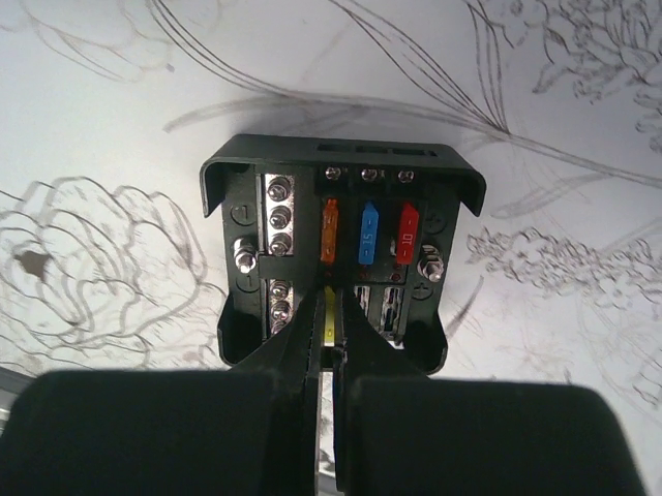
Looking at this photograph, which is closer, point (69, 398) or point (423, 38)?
point (69, 398)

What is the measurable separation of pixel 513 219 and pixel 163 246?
5.78 inches

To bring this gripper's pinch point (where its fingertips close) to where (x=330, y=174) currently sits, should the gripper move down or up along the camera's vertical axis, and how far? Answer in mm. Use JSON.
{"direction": "up", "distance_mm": 43}

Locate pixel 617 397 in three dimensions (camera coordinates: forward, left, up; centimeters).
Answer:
(21.6, -15.2, -7.9)

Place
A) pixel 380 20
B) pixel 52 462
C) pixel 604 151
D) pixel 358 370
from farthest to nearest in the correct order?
pixel 604 151 > pixel 380 20 > pixel 358 370 > pixel 52 462

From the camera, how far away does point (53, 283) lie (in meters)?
0.182

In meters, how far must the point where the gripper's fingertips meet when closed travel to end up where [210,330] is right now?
0.073

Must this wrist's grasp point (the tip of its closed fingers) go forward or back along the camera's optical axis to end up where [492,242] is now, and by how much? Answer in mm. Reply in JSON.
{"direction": "forward", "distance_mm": 22}

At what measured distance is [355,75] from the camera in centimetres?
14.0

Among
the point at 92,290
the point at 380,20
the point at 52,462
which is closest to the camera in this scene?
the point at 52,462

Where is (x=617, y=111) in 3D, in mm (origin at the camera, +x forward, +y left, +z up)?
(146, -102, 51)

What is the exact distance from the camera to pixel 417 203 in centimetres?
13.8

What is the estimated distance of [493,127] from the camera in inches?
5.85

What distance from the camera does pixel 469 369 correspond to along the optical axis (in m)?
0.206

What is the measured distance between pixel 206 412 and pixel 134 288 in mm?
171

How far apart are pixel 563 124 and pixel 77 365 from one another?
247mm

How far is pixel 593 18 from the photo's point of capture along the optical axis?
0.432 ft

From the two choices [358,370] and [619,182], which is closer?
[358,370]

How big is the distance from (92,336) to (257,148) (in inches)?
5.34

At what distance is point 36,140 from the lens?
15.1 centimetres

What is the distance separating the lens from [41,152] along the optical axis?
0.154 metres

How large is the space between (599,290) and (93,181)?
222 millimetres

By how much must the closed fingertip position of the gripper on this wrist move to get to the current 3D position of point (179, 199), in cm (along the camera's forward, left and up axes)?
(1.4, 5.7, 3.8)

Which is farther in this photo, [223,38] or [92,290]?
[92,290]

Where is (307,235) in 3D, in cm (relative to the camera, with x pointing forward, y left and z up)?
(14.3, 0.9, 0.5)

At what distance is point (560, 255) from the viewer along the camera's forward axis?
0.571ft

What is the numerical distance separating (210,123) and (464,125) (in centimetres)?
9.3
